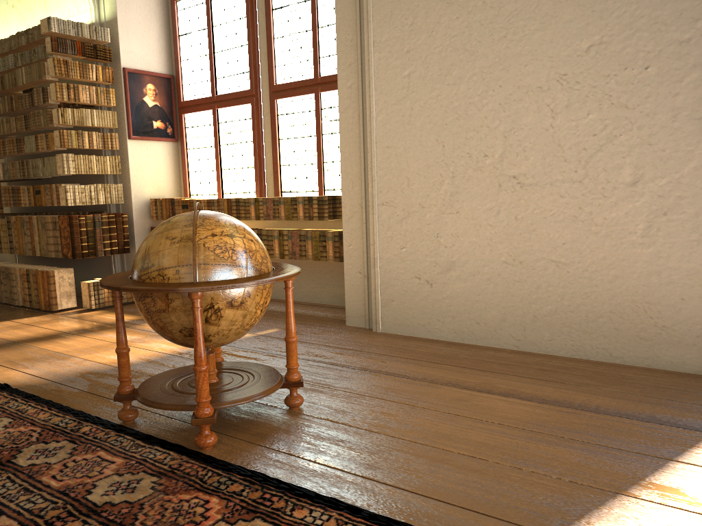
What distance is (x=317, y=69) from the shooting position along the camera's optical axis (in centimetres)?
757

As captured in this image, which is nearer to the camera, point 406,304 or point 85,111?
point 406,304

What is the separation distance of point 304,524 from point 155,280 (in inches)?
67.0

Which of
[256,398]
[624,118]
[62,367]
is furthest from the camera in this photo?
[62,367]

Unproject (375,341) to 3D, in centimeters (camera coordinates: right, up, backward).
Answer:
(24, -66, -601)

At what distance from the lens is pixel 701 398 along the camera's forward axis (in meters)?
4.15

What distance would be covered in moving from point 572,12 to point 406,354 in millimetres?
3163

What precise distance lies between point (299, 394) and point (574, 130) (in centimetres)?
307

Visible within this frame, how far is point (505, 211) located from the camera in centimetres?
542

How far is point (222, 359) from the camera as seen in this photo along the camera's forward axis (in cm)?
464

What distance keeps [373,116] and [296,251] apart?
207cm

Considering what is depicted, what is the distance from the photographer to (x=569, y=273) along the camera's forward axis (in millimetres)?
5154

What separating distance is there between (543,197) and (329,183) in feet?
10.7

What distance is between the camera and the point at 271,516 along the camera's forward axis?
2.76m

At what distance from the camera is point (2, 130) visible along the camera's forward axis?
8927mm

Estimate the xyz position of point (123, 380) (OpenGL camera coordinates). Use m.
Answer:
(-1.49, -0.69, -3.98)

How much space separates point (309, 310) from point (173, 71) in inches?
177

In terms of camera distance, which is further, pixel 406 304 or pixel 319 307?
pixel 319 307

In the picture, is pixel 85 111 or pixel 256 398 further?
pixel 85 111

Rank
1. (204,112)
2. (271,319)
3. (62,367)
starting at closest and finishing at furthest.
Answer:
(62,367), (271,319), (204,112)

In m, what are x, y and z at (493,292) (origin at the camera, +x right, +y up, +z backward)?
(1.31, -0.16, -5.58)

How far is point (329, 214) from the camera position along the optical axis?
739 centimetres

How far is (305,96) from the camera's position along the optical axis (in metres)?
7.83
